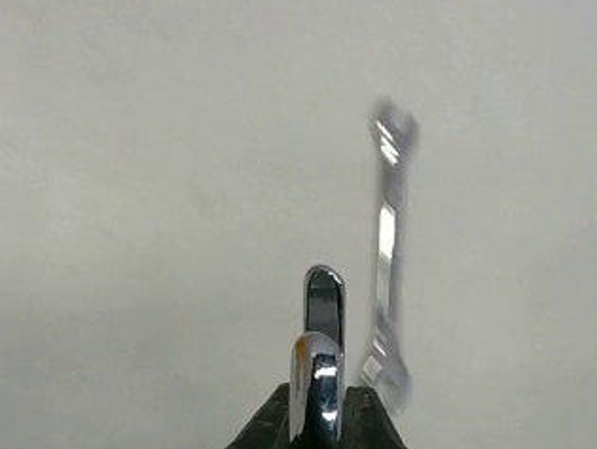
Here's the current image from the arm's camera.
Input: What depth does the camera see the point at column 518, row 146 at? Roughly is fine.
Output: 0.42 m
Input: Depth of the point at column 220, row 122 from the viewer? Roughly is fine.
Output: 0.31 m
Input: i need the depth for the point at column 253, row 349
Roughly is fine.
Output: 0.31 m
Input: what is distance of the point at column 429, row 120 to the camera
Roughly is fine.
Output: 0.38 m
